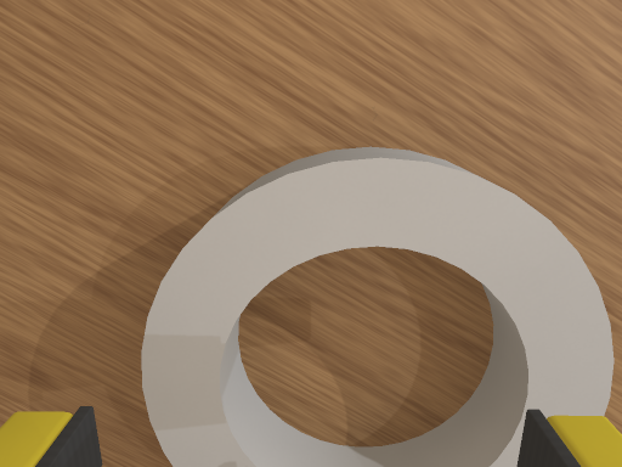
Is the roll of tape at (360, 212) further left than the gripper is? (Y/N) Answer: N.
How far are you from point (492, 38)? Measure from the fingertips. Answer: Point (492, 38) is 9.9 cm away.
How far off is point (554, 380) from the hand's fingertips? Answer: 6.6 cm in a straight line.
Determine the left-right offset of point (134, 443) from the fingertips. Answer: Maybe 5.8 cm to the left.
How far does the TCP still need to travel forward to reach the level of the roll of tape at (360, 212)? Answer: The roll of tape at (360, 212): 3.1 cm.
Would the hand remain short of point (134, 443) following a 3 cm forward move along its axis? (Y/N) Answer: Y.
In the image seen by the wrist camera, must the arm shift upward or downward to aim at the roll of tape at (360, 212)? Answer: Needs to go up.
